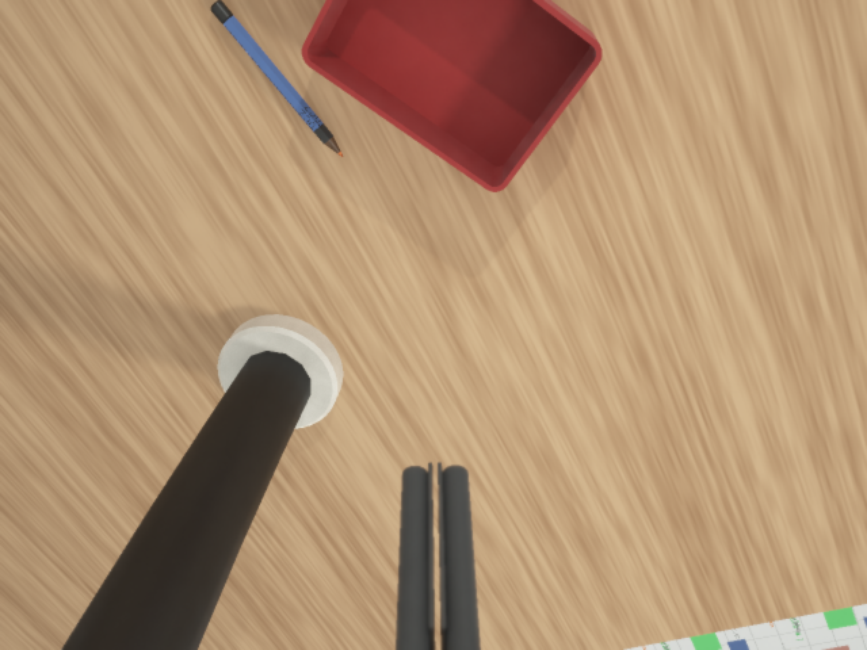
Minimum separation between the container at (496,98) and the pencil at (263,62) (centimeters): 3
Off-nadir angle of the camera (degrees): 30
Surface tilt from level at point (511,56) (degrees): 0
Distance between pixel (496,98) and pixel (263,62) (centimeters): 14
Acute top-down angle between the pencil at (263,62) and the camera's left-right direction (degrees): 51
